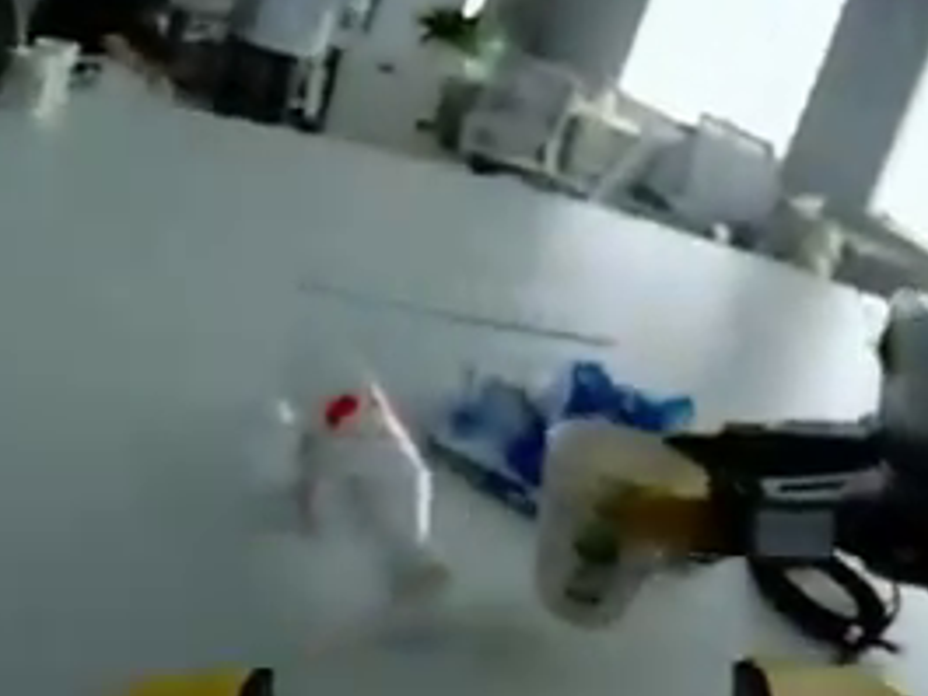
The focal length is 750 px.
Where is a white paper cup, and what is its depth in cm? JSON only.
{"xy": [593, 568], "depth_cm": 31.8}
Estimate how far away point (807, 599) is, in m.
0.417
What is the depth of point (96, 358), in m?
0.420
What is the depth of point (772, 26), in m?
3.415
